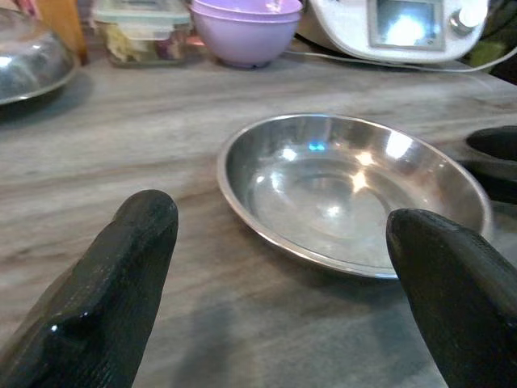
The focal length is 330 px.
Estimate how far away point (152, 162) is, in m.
0.237
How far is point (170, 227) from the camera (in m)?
0.093
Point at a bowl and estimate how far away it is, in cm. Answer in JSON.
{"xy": [243, 44], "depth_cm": 39.1}
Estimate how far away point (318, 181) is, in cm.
23.3
